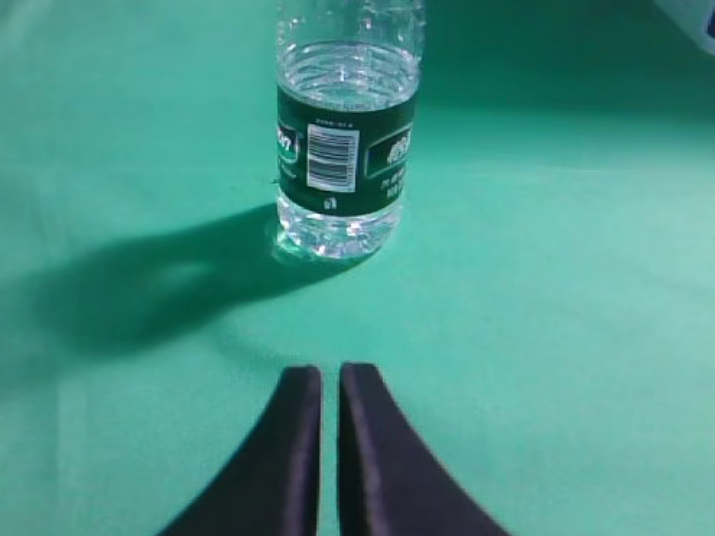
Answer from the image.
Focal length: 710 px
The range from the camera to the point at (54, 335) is 0.292 meters.
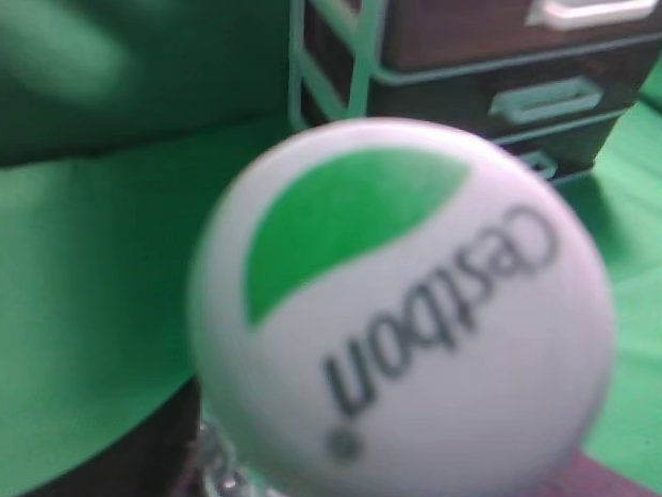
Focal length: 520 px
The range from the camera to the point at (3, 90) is 0.545 meters.
